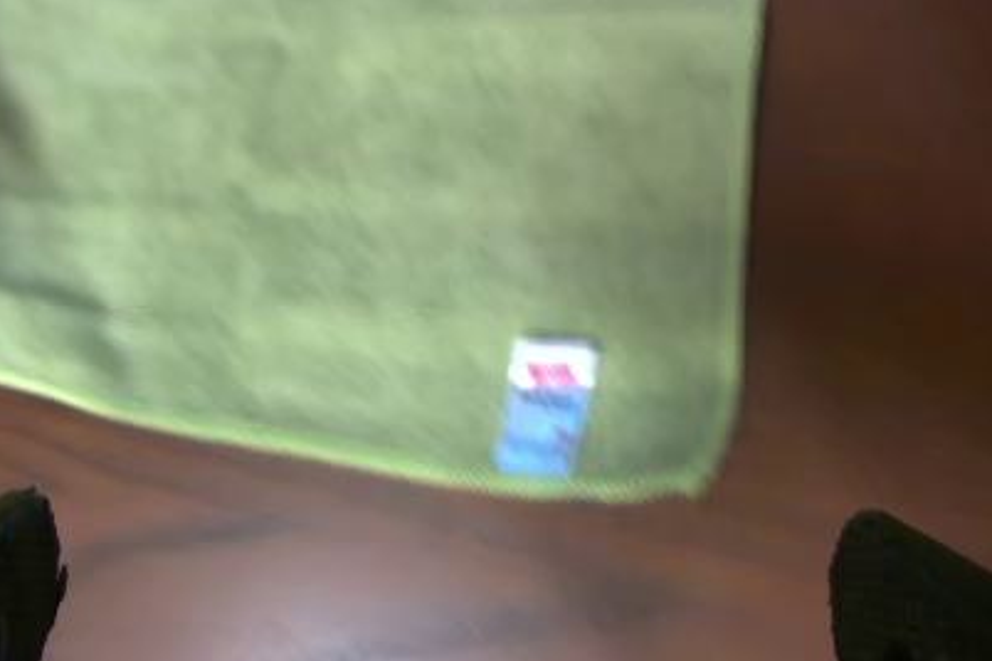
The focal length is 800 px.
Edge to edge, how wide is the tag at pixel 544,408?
2 centimeters
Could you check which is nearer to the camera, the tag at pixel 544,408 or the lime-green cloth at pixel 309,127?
The tag
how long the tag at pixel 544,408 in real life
4 centimeters
